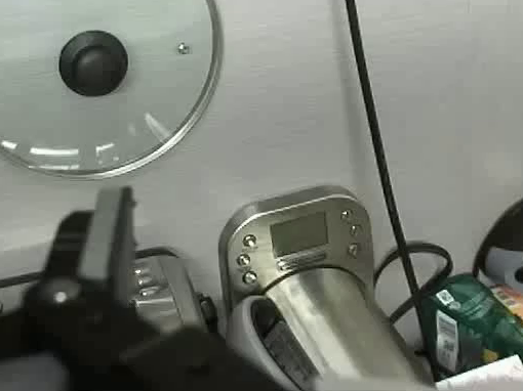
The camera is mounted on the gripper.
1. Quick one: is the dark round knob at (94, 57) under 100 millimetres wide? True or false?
true
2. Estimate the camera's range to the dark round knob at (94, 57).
641 millimetres
